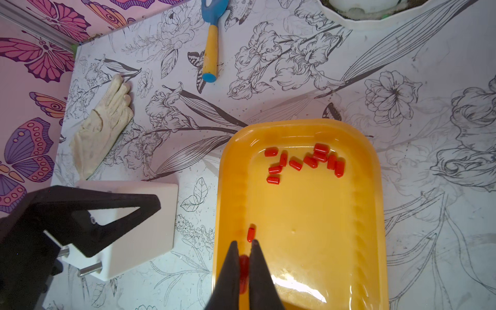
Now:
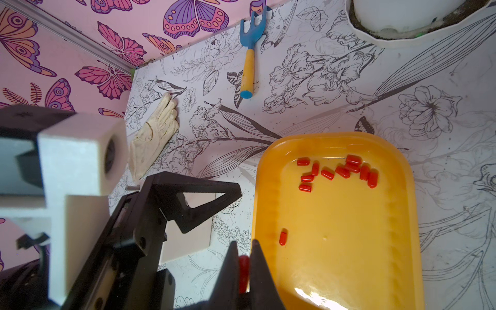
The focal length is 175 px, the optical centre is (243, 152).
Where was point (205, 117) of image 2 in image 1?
[164, 104]
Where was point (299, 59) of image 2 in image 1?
[266, 39]
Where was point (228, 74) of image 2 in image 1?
[189, 54]
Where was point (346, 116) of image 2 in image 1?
[313, 103]
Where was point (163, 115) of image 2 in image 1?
[113, 101]
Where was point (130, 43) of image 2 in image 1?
[66, 11]
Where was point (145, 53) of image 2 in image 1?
[88, 25]
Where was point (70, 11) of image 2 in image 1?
out of view
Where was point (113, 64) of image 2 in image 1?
[46, 37]
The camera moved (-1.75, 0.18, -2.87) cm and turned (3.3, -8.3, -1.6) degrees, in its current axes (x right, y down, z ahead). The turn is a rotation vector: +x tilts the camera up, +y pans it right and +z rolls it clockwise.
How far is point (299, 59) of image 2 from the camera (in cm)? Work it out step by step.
In image 1: (266, 39)
Lens distortion: small, but non-square pixels can throw off triangulation
Estimated depth ≈ 32.3 cm
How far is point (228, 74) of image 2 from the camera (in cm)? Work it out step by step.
In image 1: (189, 54)
Lens distortion: small, but non-square pixels can throw off triangulation
Estimated depth ≈ 41.3 cm
